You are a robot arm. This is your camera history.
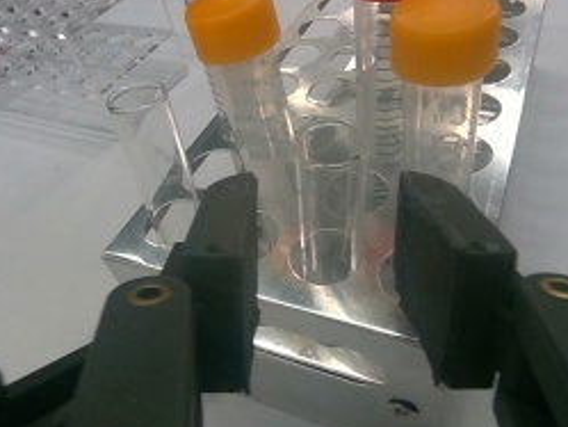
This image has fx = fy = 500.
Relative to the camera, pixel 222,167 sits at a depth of 16.1 cm.
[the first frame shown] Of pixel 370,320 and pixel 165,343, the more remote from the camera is pixel 370,320.
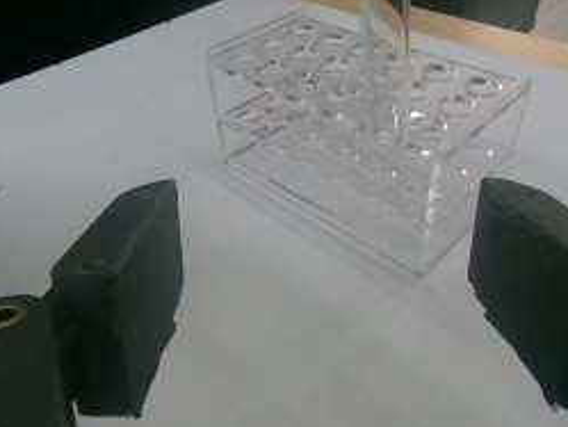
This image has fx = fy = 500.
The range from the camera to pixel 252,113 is 30.4 cm.
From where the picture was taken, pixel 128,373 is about 7.4 cm away.
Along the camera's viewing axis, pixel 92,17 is 82.8 cm out.
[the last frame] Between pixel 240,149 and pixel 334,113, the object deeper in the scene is pixel 240,149.
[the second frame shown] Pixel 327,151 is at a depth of 25.7 cm.
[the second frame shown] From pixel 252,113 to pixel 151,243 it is 22.9 cm.
